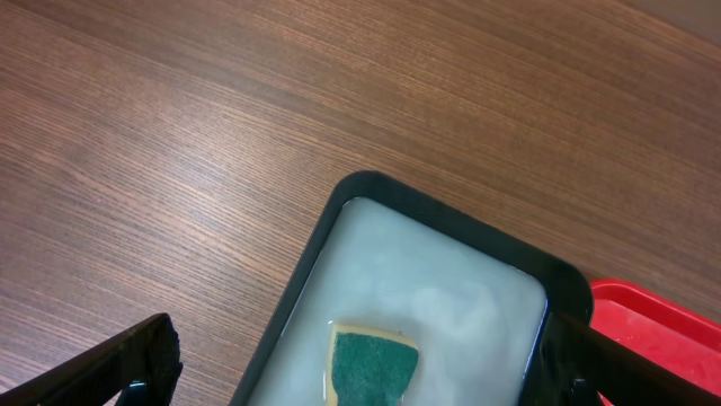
To center the sponge seen at x=372, y=354 on the gripper's axis, what sideways and vertical motion is required? A rough figure will do. right 8 mm and down 109 mm
Right or left: which way to slide the gripper toward the red tray seen at x=647, y=323? right
What's the remaining forward stroke to the sponge seen at x=372, y=354? A rough figure will do. approximately 89 mm
